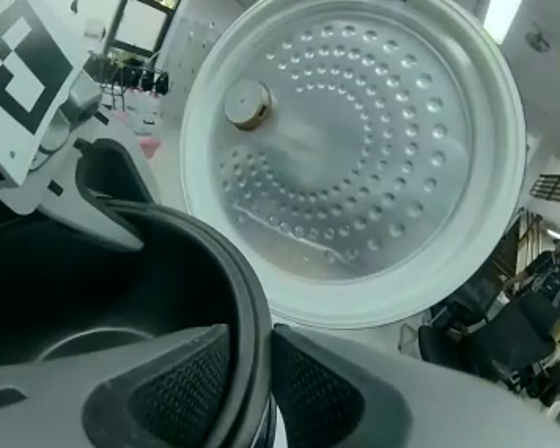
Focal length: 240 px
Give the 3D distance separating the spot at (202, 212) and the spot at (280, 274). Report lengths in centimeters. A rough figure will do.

Close to 9 cm.

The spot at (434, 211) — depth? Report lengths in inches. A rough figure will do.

5 in from the camera.

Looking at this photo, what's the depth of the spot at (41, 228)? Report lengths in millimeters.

The depth is 126 mm.

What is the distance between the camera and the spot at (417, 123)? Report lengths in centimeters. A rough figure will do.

Roughly 13 cm.

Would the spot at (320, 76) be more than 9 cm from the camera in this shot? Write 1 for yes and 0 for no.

1

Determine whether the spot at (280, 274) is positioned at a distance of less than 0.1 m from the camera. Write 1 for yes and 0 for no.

0

